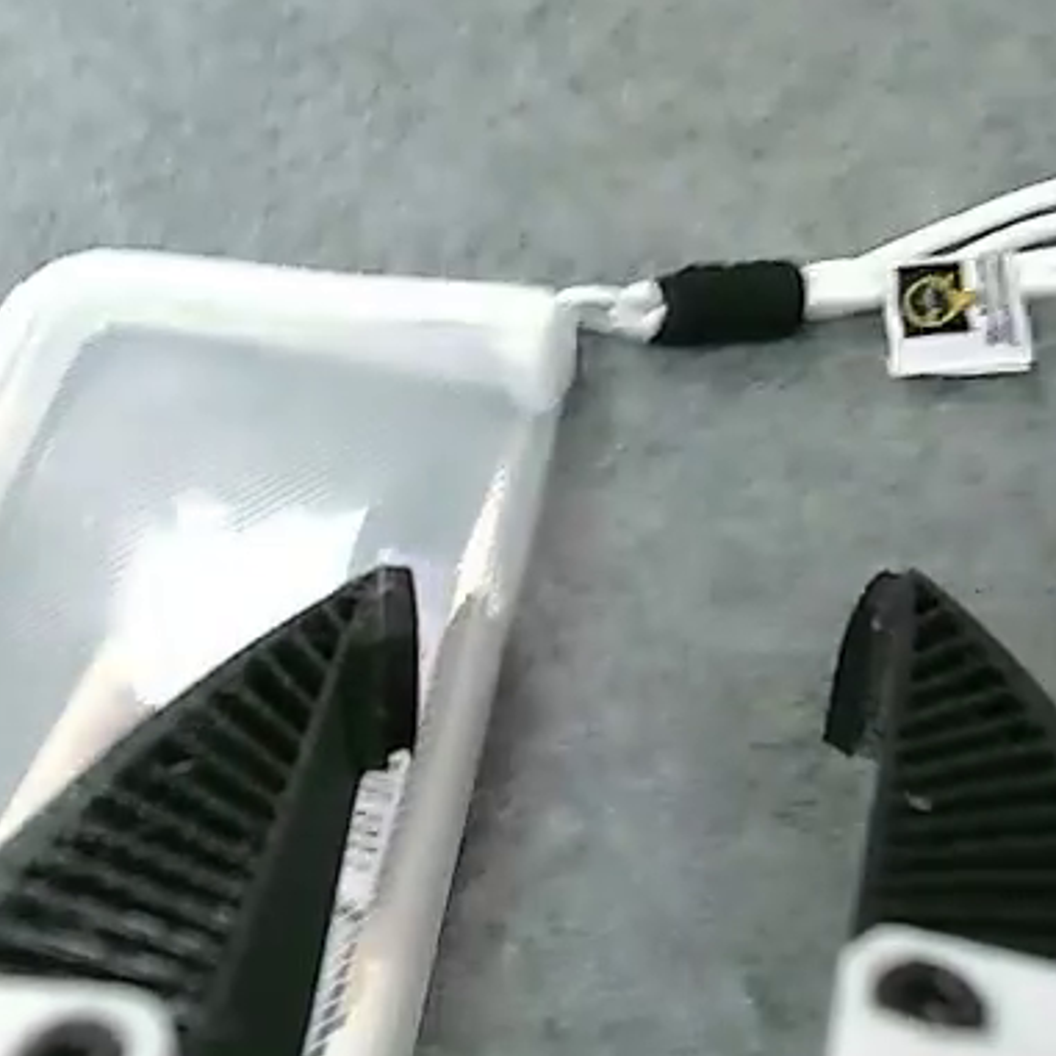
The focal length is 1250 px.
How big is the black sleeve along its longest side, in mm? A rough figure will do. 28 mm.
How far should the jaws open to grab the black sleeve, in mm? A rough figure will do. 17 mm.
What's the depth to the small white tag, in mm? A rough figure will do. 260 mm.
